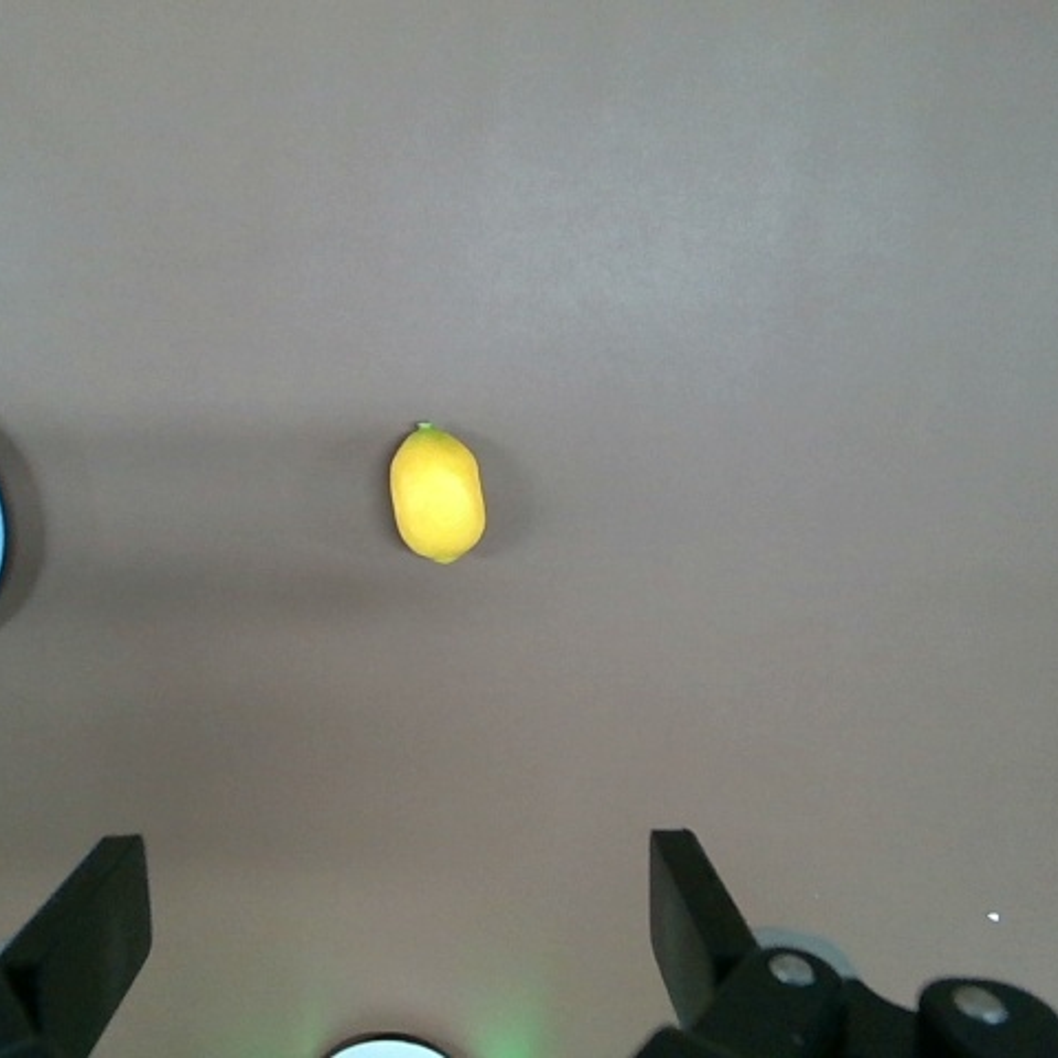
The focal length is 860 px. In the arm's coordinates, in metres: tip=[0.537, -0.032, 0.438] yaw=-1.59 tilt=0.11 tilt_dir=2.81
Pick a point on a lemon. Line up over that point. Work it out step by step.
Lemon: at (435, 479)
Going straight down, the gripper lands at: (454, 490)
Error right in the picture ≈ -0.012 m
Error up in the picture ≈ 0.007 m
Picture right, in the arm's axes = (cos(yaw), sin(yaw)) = (cos(-1.59), sin(-1.59)) = (-0.019, -1.000)
Picture up, in the arm's axes = (-sin(yaw), cos(yaw)) = (1.000, -0.019)
Move = error right × picture right + error up × picture up = -0.012 × (-0.019, -1.000) + 0.007 × (1.000, -0.019) = (0.007, 0.012) m
New position = tip + move = (0.537, -0.032) + (0.007, 0.012) = (0.544, -0.020) m
Length of the move = √(0.007² + 0.012²) = 0.014 m
Lined up before the move (within 0.02 m)? 0.014 < 0.02, so yes
